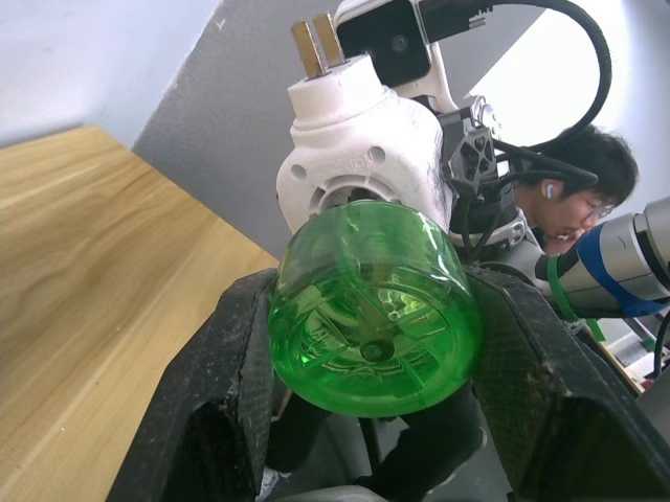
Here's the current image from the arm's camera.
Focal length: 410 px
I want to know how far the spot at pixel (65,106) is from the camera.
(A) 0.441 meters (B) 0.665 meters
(A) 0.441 meters
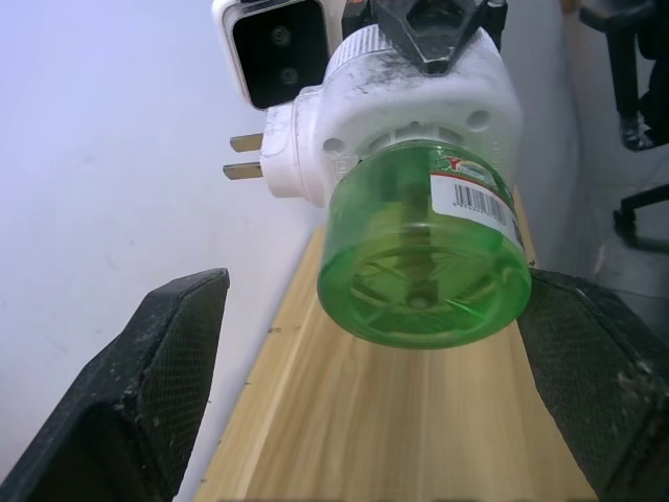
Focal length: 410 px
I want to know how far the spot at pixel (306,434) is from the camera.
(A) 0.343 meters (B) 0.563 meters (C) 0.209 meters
(A) 0.343 meters
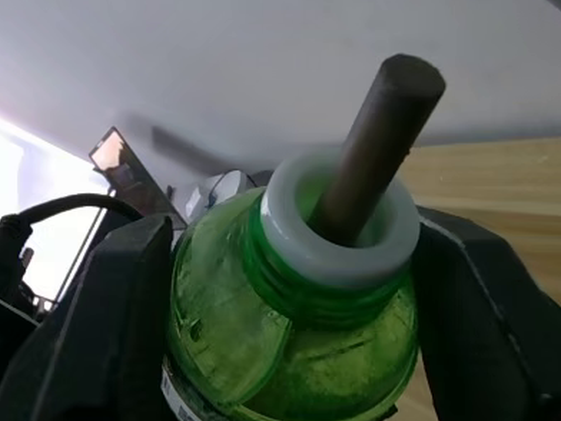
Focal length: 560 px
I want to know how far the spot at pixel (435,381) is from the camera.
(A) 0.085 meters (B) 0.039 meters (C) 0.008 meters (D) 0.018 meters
(A) 0.085 meters
